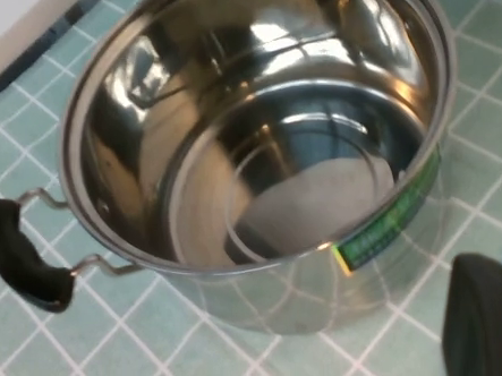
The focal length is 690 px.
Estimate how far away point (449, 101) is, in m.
0.337
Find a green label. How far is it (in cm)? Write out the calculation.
Pixel: (354, 251)
Endpoints: (341, 263), (436, 175)
Apparent size = √((436 − 341)² + (263 − 175)²) = 129 px
Real size ≈ 6.9 cm
Depth = focal length × real size / apparent size = 690 × 6.9 / 129 = 36.9 cm
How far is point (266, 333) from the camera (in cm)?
42.0
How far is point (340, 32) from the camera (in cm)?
47.6
